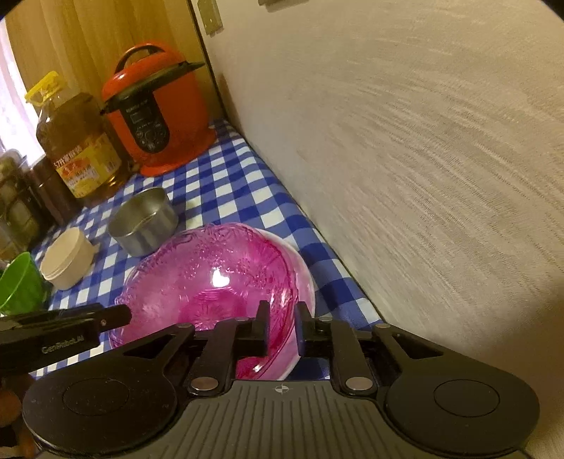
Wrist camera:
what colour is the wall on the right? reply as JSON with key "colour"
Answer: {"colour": "white"}
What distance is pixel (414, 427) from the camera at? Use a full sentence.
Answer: From the lens, pixel (414, 427) is about 0.039 m away.
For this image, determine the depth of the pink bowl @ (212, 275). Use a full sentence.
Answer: The distance between the lens and the pink bowl @ (212, 275) is 0.273 m.
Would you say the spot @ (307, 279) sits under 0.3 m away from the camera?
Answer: yes
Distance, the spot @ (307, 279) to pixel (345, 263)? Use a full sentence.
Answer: The distance separating the spot @ (307, 279) and pixel (345, 263) is roughly 0.073 m.
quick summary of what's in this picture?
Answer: A black gripper reaches towards a shiny pink bowl on a blue and white checked cloth, with cups, a big bottle of brown liquid and an orange and black container behind it, next to a pale wall.
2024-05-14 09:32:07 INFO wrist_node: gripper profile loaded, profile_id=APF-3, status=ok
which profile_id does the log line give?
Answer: APF-3
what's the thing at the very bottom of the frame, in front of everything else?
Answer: It's a black two-fingered gripper.
